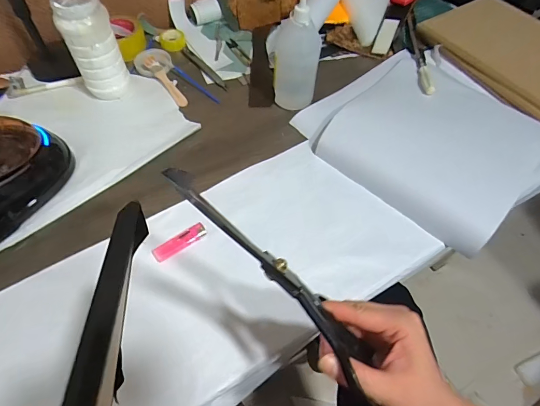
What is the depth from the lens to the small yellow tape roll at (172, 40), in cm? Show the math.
Opposite edges: (159, 40), (185, 40)
True size parallel to the image plane ≈ 5.8 cm
Apparent size = 185 - 159 = 26 px
Focal length ≈ 350 px
Distance = focal length · true size / apparent size = 350 · 5.8 / 26 = 78.1 cm
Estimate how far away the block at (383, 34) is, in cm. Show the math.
Opposite edges: (392, 19), (378, 54)
True size parallel to the image plane ≈ 8.3 cm
Apparent size = √((392 - 378)² + (54 - 19)²) = 38 px
Distance = focal length · true size / apparent size = 350 · 8.3 / 38 = 76.4 cm
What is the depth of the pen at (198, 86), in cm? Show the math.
Opposite edges: (172, 67), (219, 103)
True size parallel to the image plane ≈ 11.5 cm
Apparent size = √((219 - 172)² + (103 - 67)²) = 59 px
Distance = focal length · true size / apparent size = 350 · 11.5 / 59 = 68.2 cm
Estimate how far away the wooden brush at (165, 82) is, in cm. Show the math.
Opposite edges: (146, 57), (186, 106)
True size parallel to the image plane ≈ 12.1 cm
Apparent size = √((186 - 146)² + (106 - 57)²) = 63 px
Distance = focal length · true size / apparent size = 350 · 12.1 / 63 = 67.2 cm
